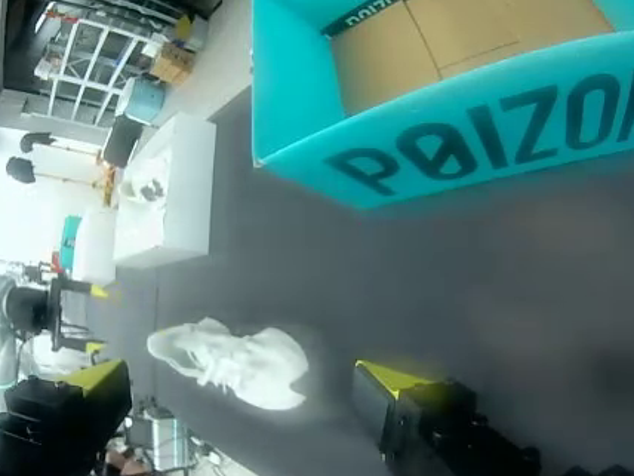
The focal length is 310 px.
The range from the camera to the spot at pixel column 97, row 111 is 12.8 ft.
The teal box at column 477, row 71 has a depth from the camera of 0.4 ft.
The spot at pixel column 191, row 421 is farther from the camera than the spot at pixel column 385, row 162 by 1.0 ft.
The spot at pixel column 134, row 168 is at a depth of 2.4 ft.
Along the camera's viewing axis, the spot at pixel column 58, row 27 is 8.6 ft out.
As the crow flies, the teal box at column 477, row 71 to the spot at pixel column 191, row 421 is 2.3 ft.
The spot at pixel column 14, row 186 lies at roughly 9.5 ft from the camera.
